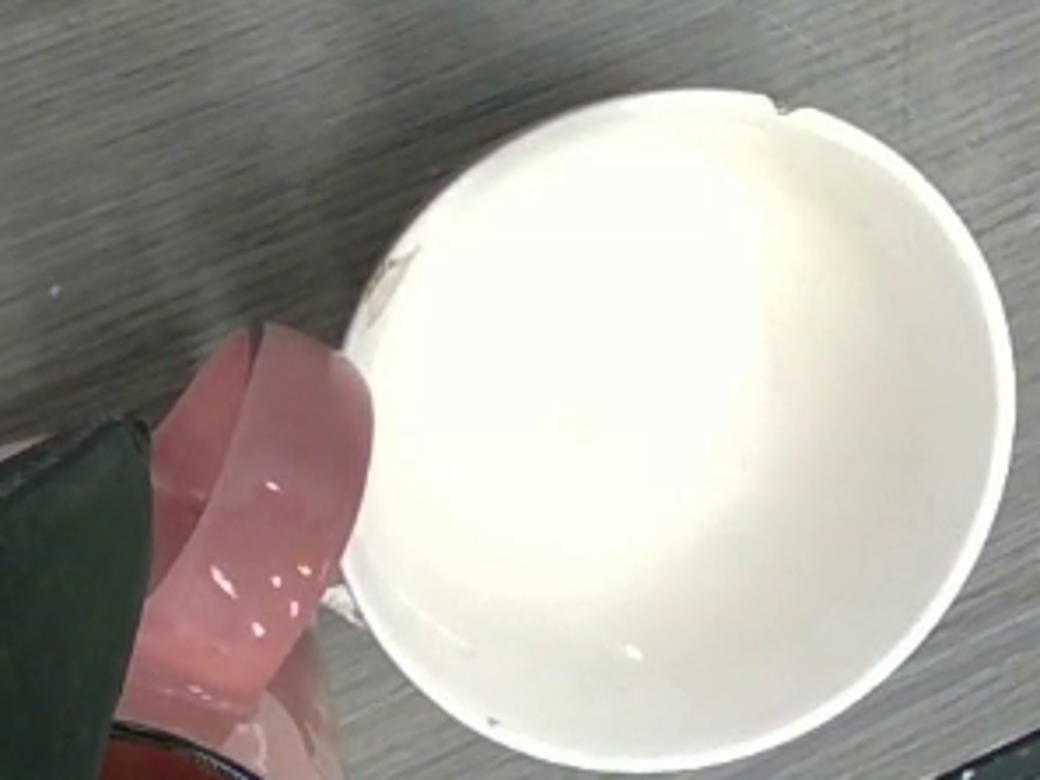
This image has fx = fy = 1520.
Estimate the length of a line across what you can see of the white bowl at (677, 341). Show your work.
Actual size ~ 11.4 cm
Opposite edges: (675, 768), (685, 93)
Apparent size = sqrt((685 - 675)**2 + (768 - 93)**2) = 675 px
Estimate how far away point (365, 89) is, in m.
0.282
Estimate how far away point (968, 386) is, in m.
0.259
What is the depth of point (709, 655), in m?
0.274
